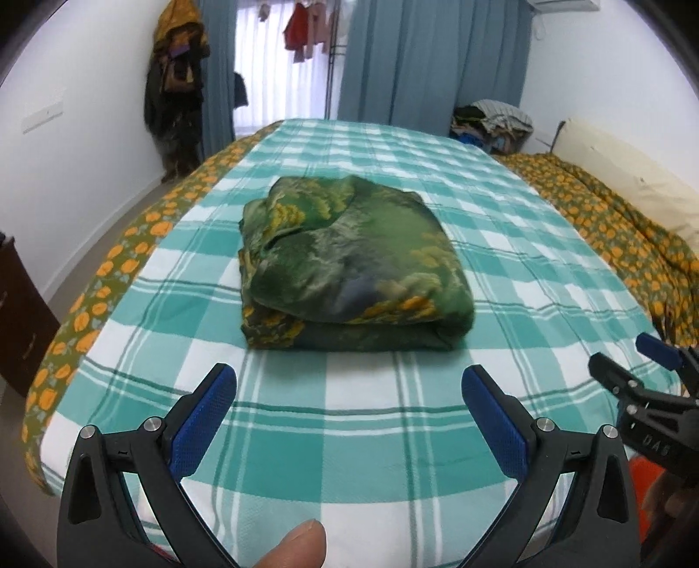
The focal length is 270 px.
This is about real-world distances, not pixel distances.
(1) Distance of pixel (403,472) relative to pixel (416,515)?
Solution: Best guess: 0.043 m.
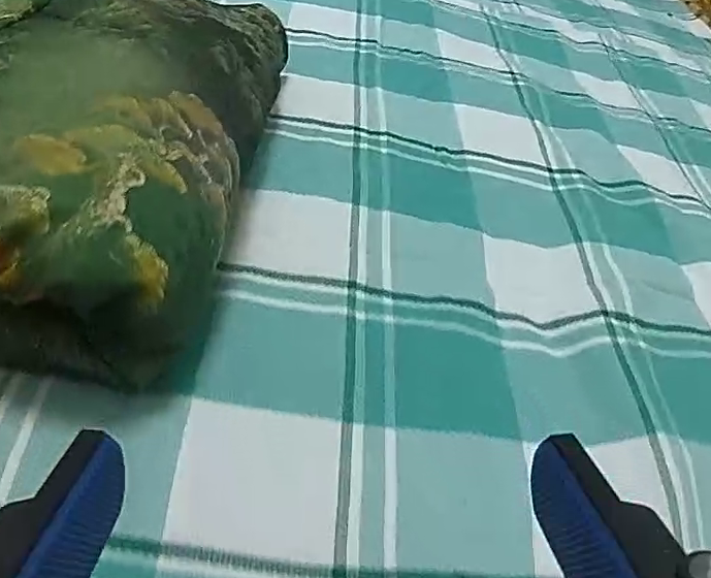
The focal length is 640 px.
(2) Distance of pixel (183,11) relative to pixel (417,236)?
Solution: Best guess: 0.223 m.
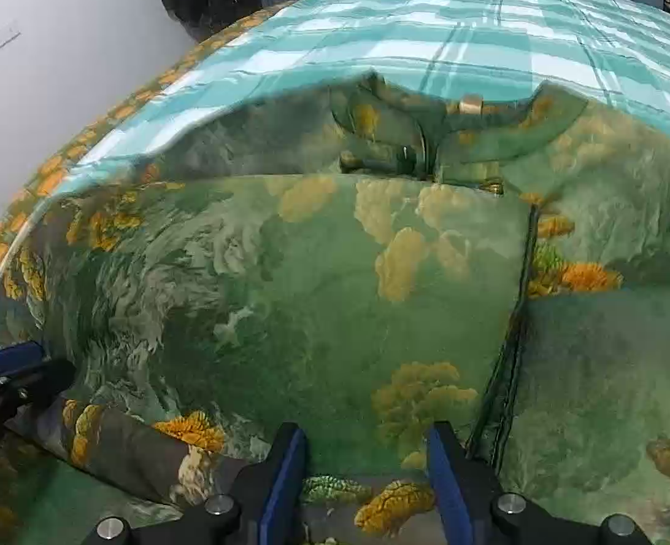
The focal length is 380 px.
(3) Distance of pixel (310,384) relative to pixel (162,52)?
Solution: Best guess: 2.187 m.
